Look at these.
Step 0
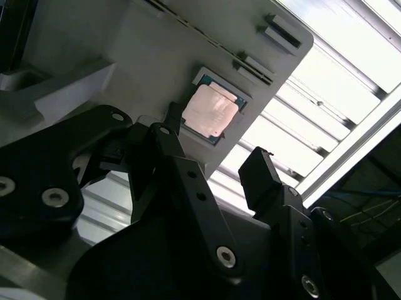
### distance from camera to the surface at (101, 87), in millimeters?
227 mm

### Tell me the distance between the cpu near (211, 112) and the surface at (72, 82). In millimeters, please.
120 mm

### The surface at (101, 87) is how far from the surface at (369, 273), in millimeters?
229 mm

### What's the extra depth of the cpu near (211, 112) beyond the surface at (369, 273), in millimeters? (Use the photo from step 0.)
149 mm

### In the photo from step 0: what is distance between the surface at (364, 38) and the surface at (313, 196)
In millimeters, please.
177 mm

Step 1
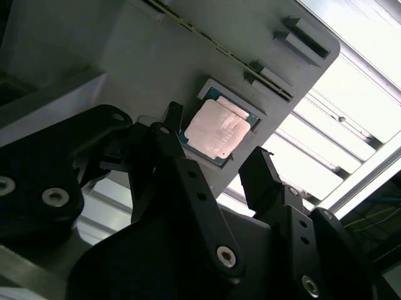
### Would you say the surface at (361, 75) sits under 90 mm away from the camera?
no

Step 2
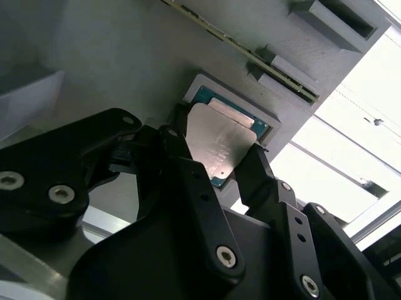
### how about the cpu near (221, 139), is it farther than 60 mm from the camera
yes

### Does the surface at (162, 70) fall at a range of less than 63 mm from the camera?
no

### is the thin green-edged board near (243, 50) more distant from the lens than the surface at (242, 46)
no

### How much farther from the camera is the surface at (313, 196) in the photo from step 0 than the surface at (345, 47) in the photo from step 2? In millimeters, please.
178 mm

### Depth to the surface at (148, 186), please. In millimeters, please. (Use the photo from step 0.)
100 mm

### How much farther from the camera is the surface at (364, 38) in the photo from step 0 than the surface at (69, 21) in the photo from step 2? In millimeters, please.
91 mm

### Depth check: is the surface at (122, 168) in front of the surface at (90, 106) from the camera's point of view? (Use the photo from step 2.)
yes

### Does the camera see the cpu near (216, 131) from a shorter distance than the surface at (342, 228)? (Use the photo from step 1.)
no

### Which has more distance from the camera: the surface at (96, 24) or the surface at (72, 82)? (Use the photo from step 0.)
the surface at (96, 24)

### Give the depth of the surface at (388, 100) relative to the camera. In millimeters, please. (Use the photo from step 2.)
156 mm

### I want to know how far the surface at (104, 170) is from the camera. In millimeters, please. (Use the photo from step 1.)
99 mm

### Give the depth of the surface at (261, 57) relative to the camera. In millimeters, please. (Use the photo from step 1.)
187 mm

